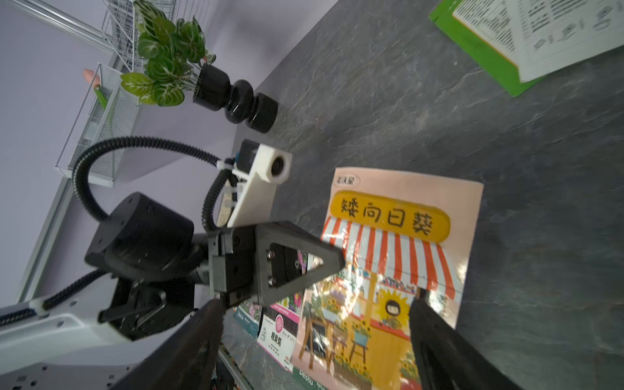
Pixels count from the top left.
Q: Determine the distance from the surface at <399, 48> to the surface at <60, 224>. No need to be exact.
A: About 85 cm.
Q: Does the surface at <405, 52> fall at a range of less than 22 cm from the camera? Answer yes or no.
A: No.
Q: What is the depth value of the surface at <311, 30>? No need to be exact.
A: About 51 cm.
